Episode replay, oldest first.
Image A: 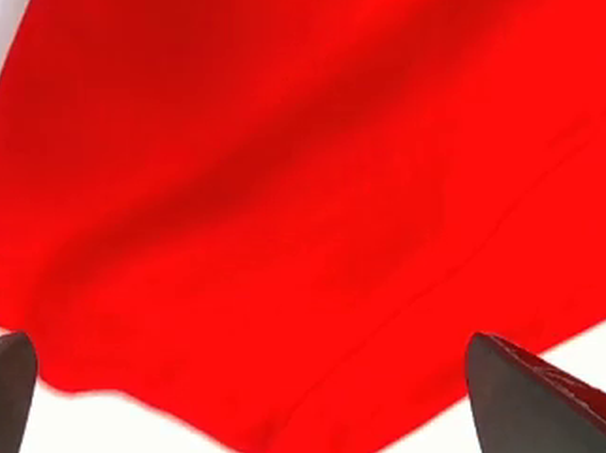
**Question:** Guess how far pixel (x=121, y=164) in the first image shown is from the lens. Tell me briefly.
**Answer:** Looks like 0.221m.

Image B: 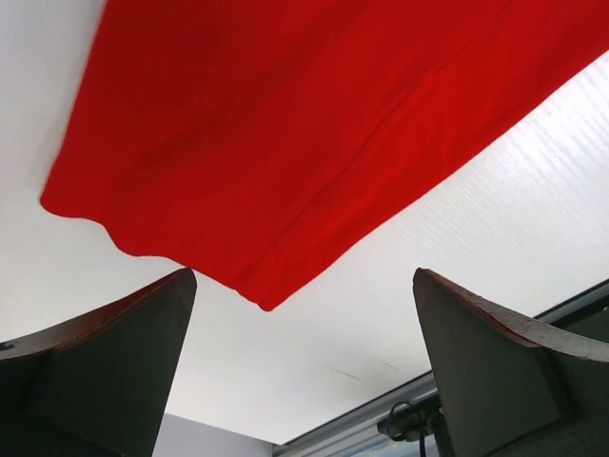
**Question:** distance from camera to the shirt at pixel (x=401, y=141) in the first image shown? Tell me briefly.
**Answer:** The camera is 0.208m from the shirt at pixel (x=401, y=141) in the first image shown.

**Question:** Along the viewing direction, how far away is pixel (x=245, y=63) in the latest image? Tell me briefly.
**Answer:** Around 0.187m.

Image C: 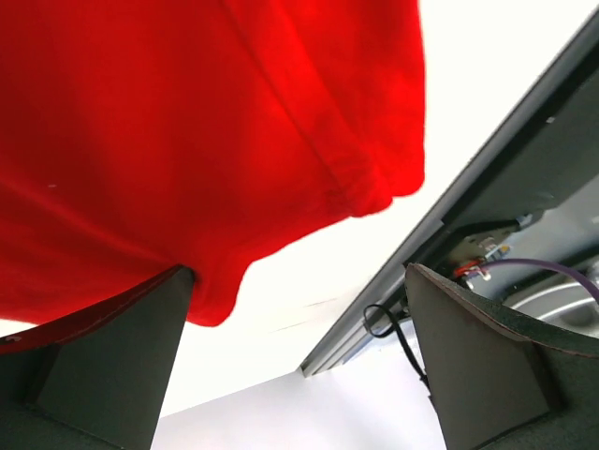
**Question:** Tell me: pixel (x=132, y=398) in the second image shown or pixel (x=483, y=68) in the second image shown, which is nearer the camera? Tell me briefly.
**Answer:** Looks like pixel (x=132, y=398) in the second image shown.

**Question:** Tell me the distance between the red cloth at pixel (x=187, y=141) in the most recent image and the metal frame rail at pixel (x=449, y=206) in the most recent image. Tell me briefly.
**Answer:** roughly 0.205m

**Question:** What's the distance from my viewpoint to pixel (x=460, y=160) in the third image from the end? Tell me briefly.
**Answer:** That's 0.209m.

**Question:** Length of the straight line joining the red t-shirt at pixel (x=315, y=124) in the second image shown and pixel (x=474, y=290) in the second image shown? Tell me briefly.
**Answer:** roughly 0.200m

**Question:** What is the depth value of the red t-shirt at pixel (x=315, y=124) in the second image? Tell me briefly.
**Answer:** Depth: 0.208m.

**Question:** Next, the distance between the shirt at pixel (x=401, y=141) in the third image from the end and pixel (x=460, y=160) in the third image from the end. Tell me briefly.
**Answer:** roughly 0.017m

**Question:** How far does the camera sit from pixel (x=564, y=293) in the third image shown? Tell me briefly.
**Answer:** 0.595m, roughly.

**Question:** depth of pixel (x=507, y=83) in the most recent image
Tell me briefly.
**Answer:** 0.153m from the camera.

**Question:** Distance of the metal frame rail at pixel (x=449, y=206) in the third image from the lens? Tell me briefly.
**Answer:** 0.259m from the camera.

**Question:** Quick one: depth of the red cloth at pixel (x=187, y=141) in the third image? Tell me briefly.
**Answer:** 0.108m.

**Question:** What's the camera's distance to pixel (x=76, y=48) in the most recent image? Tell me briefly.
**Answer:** Depth: 0.079m.

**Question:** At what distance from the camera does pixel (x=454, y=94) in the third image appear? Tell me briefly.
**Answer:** Around 0.145m.

